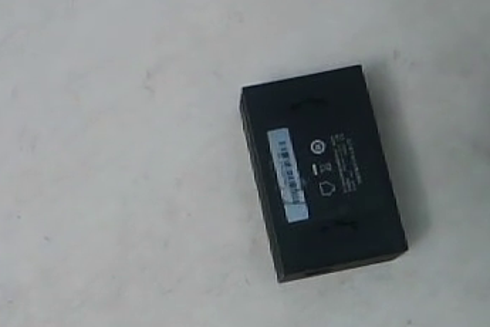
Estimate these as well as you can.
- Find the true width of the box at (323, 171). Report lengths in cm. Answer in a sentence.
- The true width of the box at (323, 171) is 5.4 centimetres.
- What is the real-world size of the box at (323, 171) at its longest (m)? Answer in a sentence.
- The actual length of the box at (323, 171) is close to 0.084 metres.
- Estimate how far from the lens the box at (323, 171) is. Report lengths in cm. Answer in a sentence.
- Seen from the camera, the box at (323, 171) lies at a depth of 28.9 centimetres.
